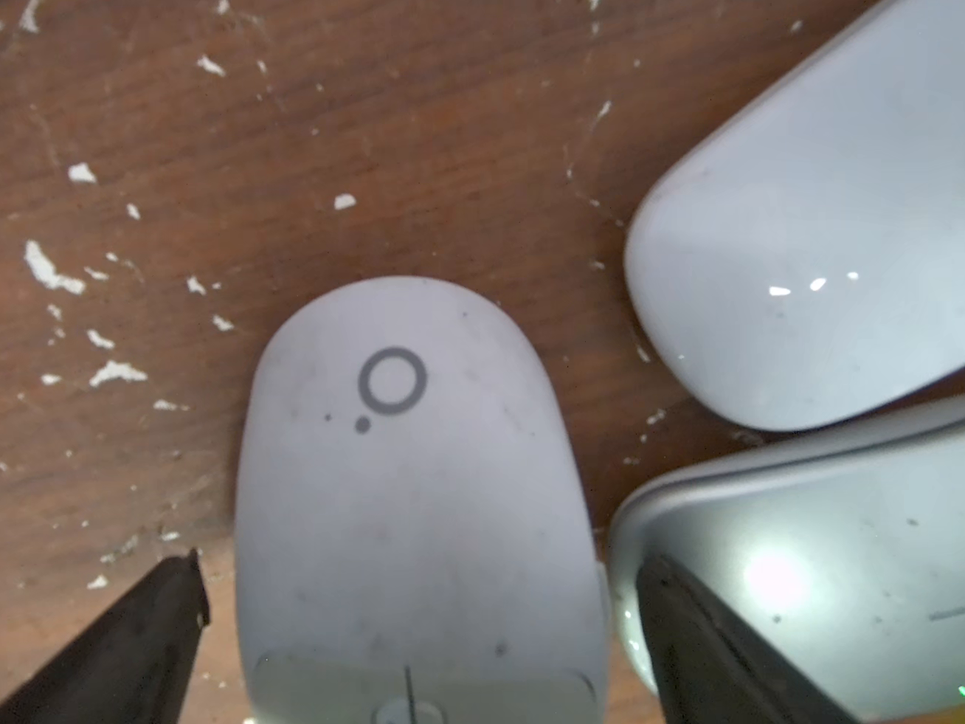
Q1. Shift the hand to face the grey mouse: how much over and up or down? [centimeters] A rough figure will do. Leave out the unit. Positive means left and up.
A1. -9, 1

